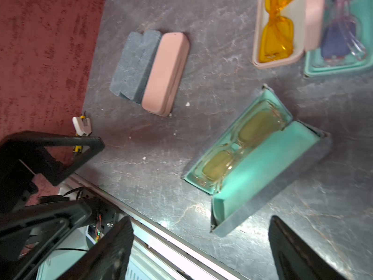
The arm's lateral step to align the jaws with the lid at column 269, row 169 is 9.4 centimetres right.
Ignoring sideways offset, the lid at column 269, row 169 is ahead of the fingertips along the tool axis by 11.3 centimetres.
